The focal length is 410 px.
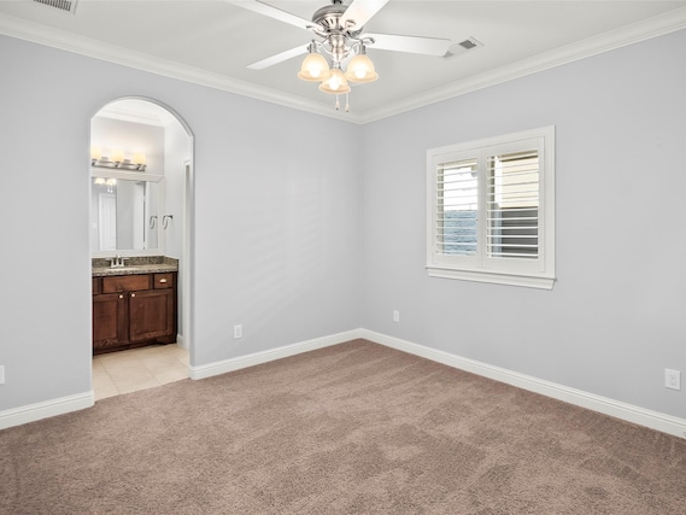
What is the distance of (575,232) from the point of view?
304 centimetres

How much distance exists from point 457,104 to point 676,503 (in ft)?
10.7

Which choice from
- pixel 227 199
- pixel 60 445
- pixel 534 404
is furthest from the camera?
pixel 227 199

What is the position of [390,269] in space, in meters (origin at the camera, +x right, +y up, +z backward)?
(0.52, -0.13, -4.57)

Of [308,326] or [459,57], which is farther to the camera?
[308,326]

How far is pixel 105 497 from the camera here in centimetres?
205

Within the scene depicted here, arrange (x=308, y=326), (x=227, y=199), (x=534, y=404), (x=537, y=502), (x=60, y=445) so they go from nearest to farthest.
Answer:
(x=537, y=502) → (x=60, y=445) → (x=534, y=404) → (x=227, y=199) → (x=308, y=326)

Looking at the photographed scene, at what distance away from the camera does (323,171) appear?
14.8 ft

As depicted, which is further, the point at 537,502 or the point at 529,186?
the point at 529,186

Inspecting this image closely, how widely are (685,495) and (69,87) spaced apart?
14.7 feet

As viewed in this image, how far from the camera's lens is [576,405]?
3.05 metres

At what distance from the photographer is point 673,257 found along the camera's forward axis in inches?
102

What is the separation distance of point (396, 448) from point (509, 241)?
1.93 m

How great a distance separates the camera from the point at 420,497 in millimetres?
2027

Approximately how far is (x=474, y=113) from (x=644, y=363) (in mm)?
2383

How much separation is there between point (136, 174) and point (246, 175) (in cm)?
187

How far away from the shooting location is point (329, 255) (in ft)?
15.2

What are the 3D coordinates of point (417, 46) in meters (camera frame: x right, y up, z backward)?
(0.39, 1.10, -2.14)

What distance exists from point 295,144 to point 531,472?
11.3 feet

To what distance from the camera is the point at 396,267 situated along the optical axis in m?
4.50

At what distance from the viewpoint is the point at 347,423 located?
9.21ft

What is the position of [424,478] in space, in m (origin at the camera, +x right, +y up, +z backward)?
(0.44, -1.18, -2.19)

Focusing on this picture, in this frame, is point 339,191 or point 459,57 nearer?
point 459,57
